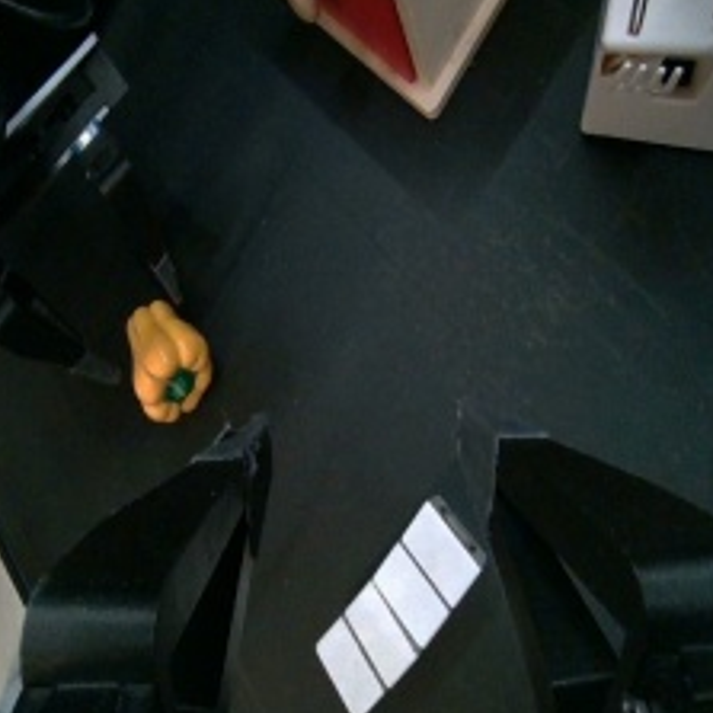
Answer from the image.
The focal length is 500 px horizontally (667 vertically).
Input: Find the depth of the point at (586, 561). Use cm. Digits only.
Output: 8.8
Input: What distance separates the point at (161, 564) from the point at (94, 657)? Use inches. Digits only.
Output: 0.5
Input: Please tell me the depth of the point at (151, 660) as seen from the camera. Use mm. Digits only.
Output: 68
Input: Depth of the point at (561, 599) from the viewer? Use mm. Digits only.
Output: 112
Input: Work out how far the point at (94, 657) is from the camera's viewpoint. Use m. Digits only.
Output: 0.067
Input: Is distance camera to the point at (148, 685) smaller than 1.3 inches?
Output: No.
